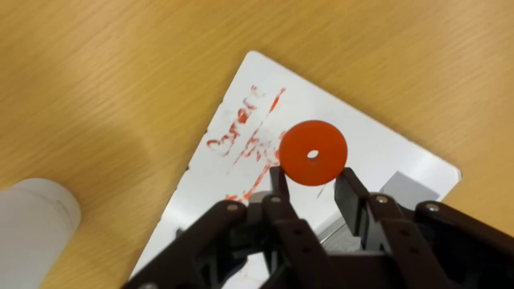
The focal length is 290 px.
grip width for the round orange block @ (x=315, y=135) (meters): 0.04
